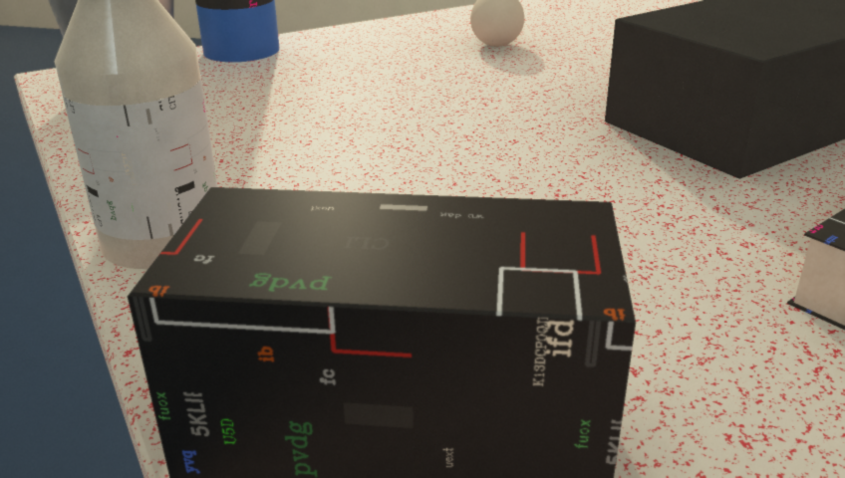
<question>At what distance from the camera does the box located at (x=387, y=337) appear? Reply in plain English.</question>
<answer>The box located at (x=387, y=337) appears at a camera distance of 0.205 m.</answer>
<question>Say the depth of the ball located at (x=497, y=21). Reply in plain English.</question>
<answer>The picture puts the ball located at (x=497, y=21) at a depth of 0.618 m.</answer>
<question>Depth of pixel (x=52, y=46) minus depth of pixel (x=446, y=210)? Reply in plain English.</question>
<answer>Subtracting the depth of pixel (x=446, y=210) from that of pixel (x=52, y=46) gives 3.178 m.</answer>
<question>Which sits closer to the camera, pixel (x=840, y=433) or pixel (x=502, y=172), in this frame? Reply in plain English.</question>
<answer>For pixel (x=840, y=433) versus pixel (x=502, y=172), closer to the camera is pixel (x=840, y=433).</answer>
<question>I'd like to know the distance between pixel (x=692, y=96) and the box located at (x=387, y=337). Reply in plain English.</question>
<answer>The segment joining pixel (x=692, y=96) and the box located at (x=387, y=337) has a length of 0.299 m.</answer>
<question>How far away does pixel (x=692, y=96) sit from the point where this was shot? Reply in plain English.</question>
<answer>The camera depth at pixel (x=692, y=96) is 0.439 m.</answer>
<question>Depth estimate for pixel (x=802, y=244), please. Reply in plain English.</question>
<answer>The camera sees pixel (x=802, y=244) at a depth of 0.369 m.</answer>
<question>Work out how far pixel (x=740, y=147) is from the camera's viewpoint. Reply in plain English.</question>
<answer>In this image, the depth of pixel (x=740, y=147) is roughly 0.422 m.</answer>
